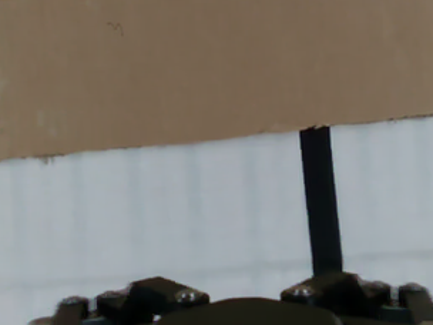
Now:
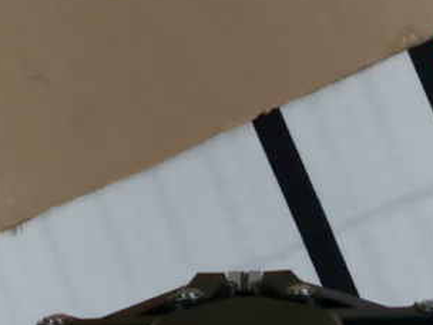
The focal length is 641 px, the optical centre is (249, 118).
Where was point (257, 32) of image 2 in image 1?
[333, 48]
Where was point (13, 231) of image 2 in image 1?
[44, 161]
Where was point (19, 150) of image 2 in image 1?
[74, 86]
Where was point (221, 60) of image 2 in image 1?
[291, 64]
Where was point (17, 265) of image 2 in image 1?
[37, 194]
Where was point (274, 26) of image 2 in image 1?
[351, 48]
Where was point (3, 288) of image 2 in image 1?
[17, 211]
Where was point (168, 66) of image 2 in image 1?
[239, 53]
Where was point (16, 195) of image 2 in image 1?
[57, 128]
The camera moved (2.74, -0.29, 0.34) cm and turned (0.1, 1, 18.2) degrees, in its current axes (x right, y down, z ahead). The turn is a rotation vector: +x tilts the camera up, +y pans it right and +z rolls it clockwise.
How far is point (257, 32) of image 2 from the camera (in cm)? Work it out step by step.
In image 1: (333, 48)
Lens distortion: small
With the camera's turn undone = (333, 48) rotated by (-0.1, -1, -18.2) degrees = (296, 28)
Disparity in x = 296 - 257 = 39 px
Pixels from centre = 296 - 249 = 47 px
Depth = (focal length × move right - pixels from centre × move ahead) / disparity = (641 × 2.74 - 47 × 0.34) / 39 = (1756.34 - 15.98) / 39 = 1740.36 / 39 = 44.6 cm
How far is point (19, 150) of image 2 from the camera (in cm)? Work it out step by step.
In image 1: (74, 86)
Lens distortion: small
With the camera's turn undone = (74, 86) rotated by (-0.1, -1, -18.2) degrees = (61, 145)
Disparity in x = 61 - 19 = 42 px
Pixels from centre = 61 - 249 = -188 px
Depth = (focal length × move right - pixels from centre × move ahead) / disparity = (641 × 2.74 - (-188) × 0.34) / 42 = (1756.34 - (-63.92)) / 42 = 1820.26 / 42 = 43.3 cm
